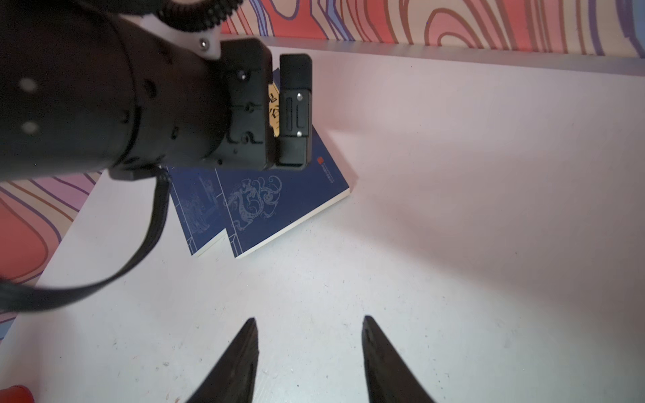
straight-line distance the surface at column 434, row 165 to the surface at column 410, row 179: 0.025 m
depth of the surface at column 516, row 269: 0.176 m
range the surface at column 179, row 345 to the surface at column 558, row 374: 0.316 m
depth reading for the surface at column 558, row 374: 0.153 m
